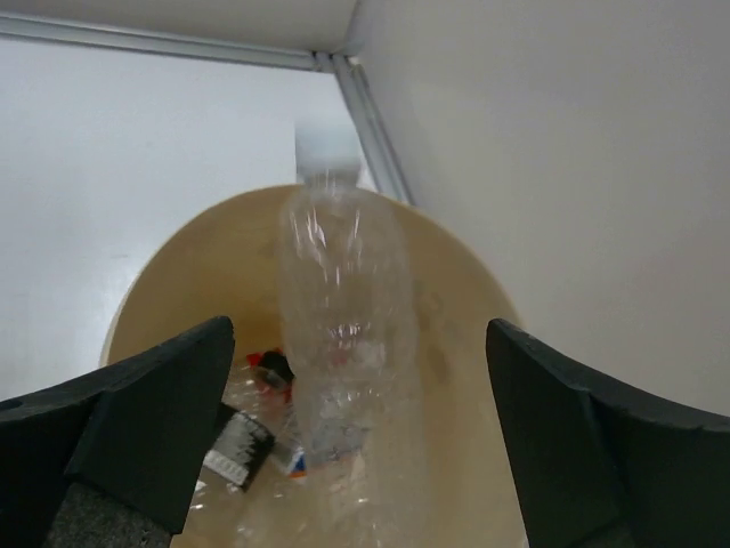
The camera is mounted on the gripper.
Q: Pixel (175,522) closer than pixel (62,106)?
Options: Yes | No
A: Yes
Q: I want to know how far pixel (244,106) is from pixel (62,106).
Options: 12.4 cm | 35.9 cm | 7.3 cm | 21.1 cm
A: 21.1 cm
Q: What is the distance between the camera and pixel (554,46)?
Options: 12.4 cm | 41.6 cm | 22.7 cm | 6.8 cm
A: 41.6 cm
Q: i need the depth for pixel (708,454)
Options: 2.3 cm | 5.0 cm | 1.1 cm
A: 5.0 cm
